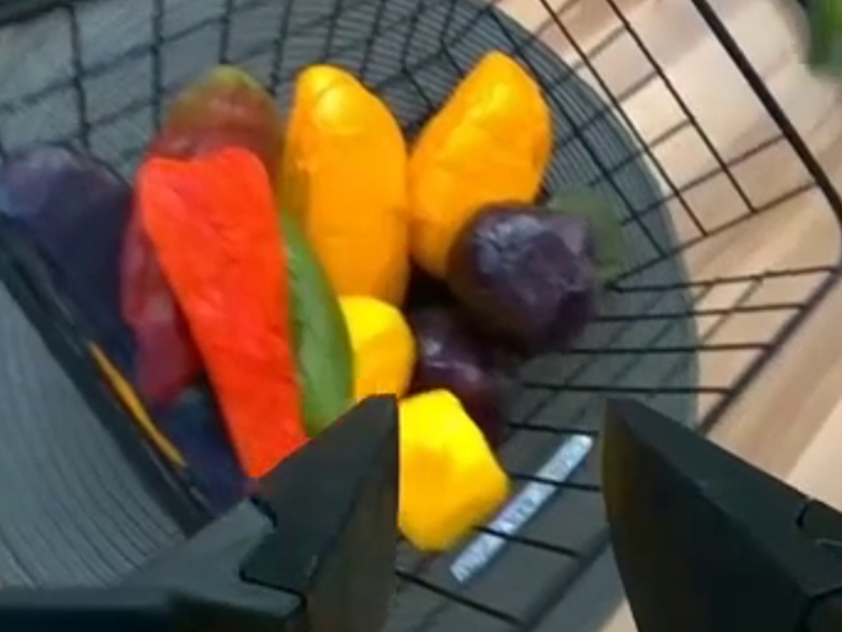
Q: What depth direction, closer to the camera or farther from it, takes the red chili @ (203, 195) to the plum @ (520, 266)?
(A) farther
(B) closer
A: A
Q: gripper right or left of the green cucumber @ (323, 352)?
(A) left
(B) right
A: B
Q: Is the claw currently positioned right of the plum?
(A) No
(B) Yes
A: A
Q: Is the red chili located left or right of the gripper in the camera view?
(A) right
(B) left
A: B
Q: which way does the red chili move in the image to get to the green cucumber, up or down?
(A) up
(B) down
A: B
